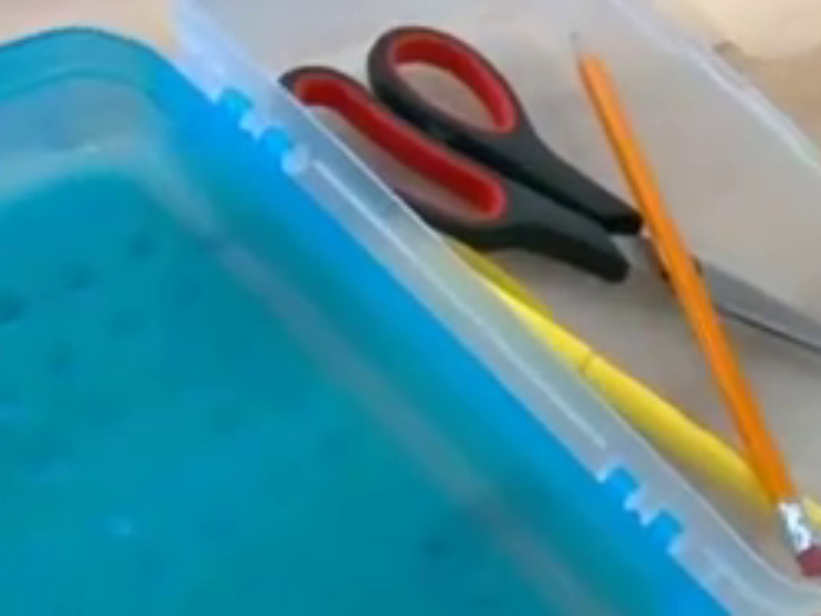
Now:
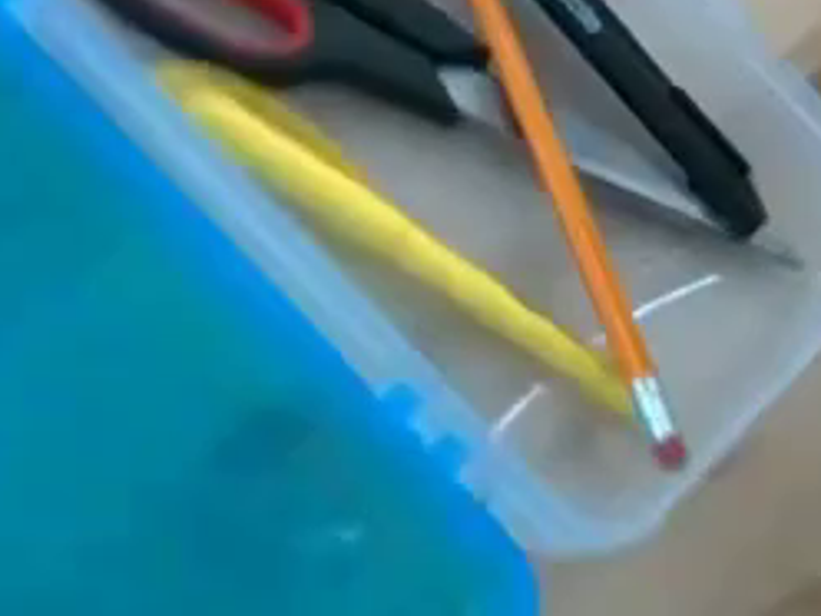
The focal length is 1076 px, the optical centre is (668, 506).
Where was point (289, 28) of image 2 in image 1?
[486, 201]
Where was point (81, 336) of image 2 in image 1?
[313, 441]
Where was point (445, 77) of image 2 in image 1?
[612, 236]
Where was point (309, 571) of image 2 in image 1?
out of view
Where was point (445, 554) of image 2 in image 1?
out of view
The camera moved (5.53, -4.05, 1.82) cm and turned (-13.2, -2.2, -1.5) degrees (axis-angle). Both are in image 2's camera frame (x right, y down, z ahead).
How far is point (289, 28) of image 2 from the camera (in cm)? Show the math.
Match in image 1: (486, 201)
Lens distortion: small
Without the rotation = (486, 201) rotated by (13.2, 2.2, 1.5) degrees = (525, -93)
Shift in x = 525 - 289 = 236 px
Pixels from centre = 525 - 668 = -143 px
Depth = (focal length * move right - pixels from centre * move ahead) / shift = (1076 * 5.53 - (-143) * 1.82) / 236 = (5950.28 - (-260.26)) / 236 = 6210.54 / 236 = 26.3 cm
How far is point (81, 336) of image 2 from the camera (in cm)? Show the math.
Match in image 1: (313, 441)
Lens distortion: small
Without the rotation = (313, 441) rotated by (13.2, 2.2, 1.5) degrees = (350, 177)
Shift in x = 350 - 81 = 269 px
Pixels from centre = 350 - 668 = -318 px
Depth = (focal length * move right - pixels from centre * move ahead) / shift = (1076 * 5.53 - (-318) * 1.82) / 269 = (5950.28 - (-578.76)) / 269 = 6529.04 / 269 = 24.3 cm
